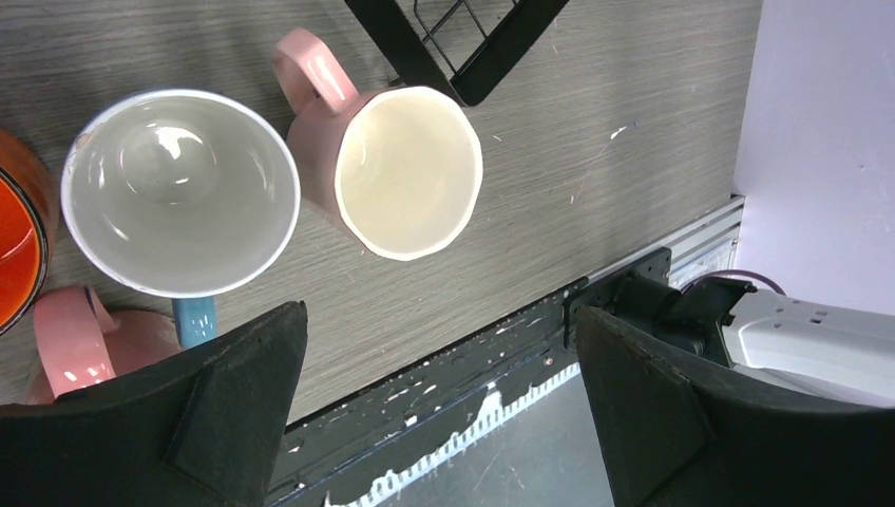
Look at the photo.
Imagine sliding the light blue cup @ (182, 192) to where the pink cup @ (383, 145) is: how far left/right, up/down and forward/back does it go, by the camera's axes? Right 4.3 in, then up 1.4 in, then forward 1.5 in.
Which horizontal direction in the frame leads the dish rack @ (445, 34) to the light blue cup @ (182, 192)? Left.
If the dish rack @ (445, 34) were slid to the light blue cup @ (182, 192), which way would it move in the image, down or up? Down.
